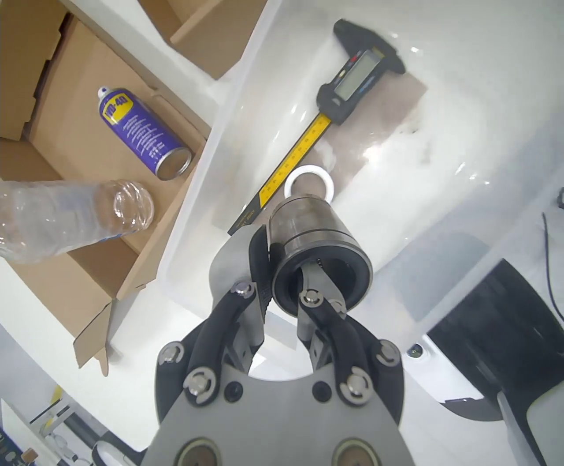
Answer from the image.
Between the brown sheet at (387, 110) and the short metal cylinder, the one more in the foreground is the short metal cylinder.
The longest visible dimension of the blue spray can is five inches.
